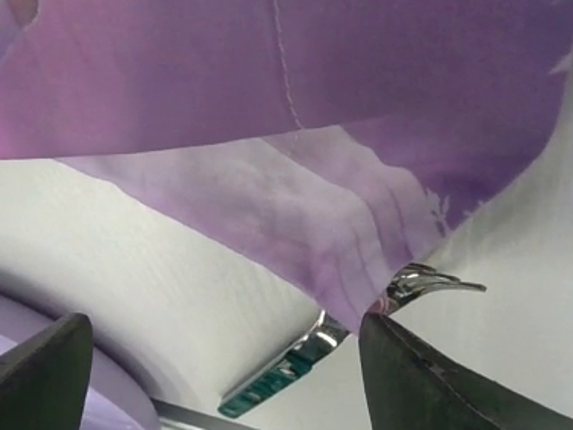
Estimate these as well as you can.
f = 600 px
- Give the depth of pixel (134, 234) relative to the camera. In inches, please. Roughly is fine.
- Approximately 8 in.
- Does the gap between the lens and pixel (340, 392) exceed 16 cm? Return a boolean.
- True
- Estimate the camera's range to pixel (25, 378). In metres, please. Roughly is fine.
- Approximately 0.10 m.
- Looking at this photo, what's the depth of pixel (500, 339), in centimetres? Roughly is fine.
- Approximately 19 cm.
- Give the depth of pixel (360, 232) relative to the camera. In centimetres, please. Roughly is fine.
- Approximately 16 cm.
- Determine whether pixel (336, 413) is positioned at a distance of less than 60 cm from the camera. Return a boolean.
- True
